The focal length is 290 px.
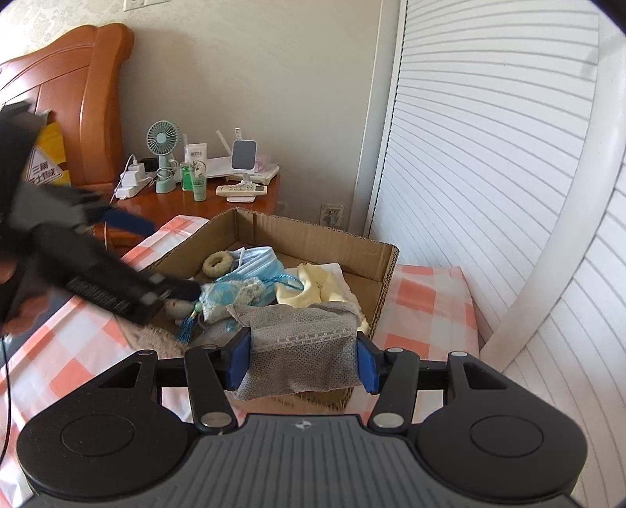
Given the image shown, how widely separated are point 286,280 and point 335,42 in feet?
2.630

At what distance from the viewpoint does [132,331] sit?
252mm

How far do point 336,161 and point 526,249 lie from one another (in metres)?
0.756

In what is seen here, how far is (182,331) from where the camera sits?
29.0cm

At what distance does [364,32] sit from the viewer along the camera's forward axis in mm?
671

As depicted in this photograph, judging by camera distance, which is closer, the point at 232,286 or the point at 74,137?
the point at 232,286

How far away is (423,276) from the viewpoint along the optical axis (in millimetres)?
450

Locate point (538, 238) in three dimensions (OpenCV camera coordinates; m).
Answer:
(0.292, -0.037, 0.272)

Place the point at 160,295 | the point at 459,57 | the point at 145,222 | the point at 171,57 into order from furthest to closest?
the point at 171,57, the point at 459,57, the point at 145,222, the point at 160,295

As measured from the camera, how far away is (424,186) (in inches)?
23.85

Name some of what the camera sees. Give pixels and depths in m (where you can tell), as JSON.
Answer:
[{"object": "grey mesh cloth", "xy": [303, 348]}, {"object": "pink-and-white checked bedspread", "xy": [427, 309], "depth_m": 0.374}]

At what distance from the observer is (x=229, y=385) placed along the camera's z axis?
0.293 ft

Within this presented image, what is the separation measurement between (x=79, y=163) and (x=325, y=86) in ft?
2.678

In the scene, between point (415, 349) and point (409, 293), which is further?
point (409, 293)

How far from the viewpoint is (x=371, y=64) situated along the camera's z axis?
738 mm

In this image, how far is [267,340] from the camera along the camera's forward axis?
0.125 m

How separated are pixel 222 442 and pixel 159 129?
0.849 meters

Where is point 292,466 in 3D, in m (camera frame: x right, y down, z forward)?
(-0.002, 0.035, 0.043)
